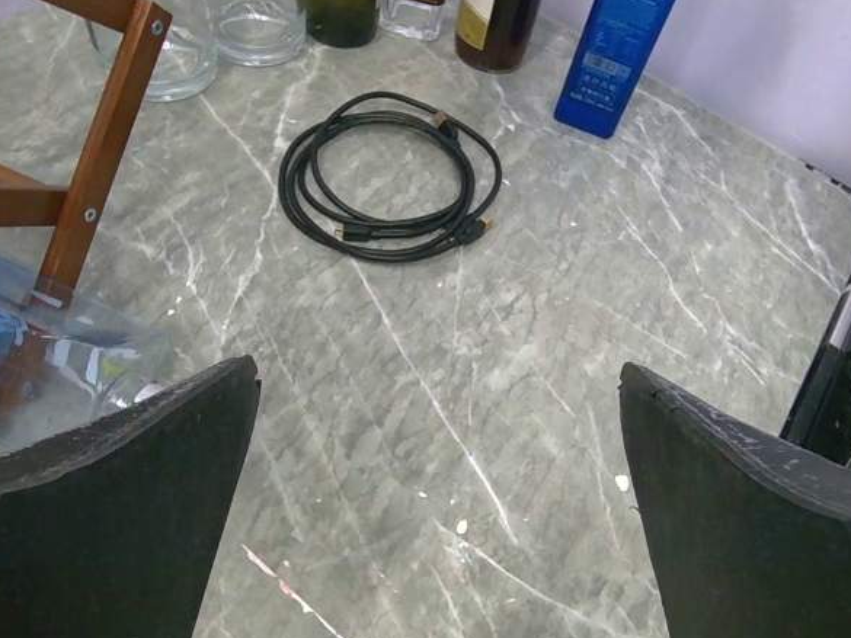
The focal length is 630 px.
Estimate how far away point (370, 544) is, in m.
0.342
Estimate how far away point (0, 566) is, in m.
0.066
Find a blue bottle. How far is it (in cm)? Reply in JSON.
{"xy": [602, 69], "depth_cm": 54.2}
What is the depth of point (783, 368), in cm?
47.0
